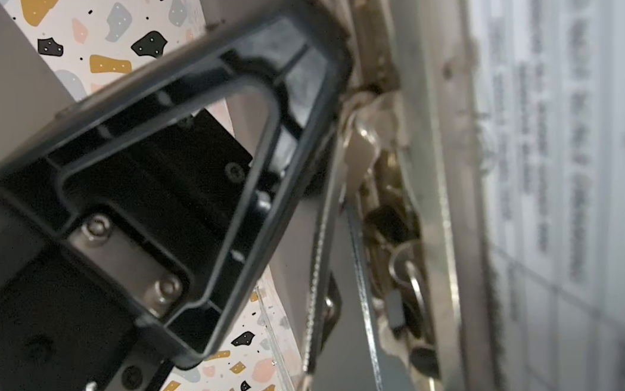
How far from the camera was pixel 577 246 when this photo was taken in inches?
1.56

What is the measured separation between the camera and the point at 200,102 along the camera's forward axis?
0.230 feet

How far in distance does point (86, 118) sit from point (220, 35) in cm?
3.3

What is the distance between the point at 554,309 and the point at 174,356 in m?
0.091

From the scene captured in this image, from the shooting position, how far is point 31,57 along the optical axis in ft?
0.368

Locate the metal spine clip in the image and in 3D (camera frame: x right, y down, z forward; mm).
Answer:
(426,124), at (15, -9, 53)

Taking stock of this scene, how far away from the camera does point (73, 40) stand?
476mm

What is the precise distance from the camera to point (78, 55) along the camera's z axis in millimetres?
484

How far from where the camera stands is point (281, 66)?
0.063 metres

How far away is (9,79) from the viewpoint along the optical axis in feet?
0.350

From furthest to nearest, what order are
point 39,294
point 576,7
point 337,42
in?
point 39,294, point 337,42, point 576,7

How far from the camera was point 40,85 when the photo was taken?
4.46 inches

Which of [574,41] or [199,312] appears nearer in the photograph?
[574,41]

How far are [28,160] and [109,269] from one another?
28 millimetres

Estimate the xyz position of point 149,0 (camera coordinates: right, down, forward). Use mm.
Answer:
(-202, -225, 486)

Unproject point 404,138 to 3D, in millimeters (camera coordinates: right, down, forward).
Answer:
(14, -8, 61)

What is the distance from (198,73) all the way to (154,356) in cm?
7.4

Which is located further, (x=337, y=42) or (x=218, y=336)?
(x=218, y=336)
